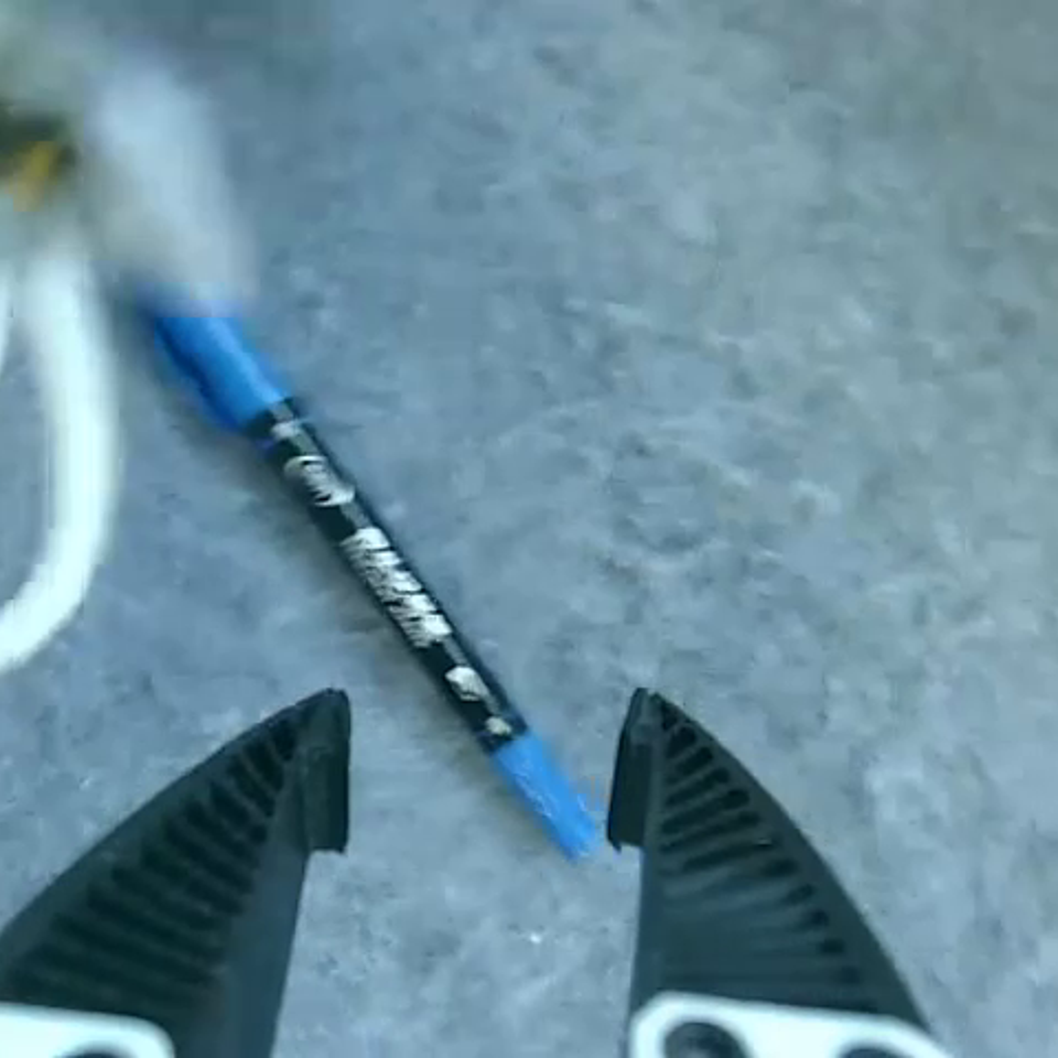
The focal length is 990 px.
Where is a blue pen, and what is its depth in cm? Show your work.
Position in the image: (241, 391)
Endpoints: (181, 315), (596, 833)
Size in the image = sqrt((596 - 181)^2 + (833 - 315)^2) = 664 px
Physical size: about 12.6 cm
Distance = focal length * physical size / size in the image = 990 * 12.6 / 664 = 18.8 cm
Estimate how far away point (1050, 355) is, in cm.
20.3
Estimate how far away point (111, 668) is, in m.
0.186
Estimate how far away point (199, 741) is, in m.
0.187
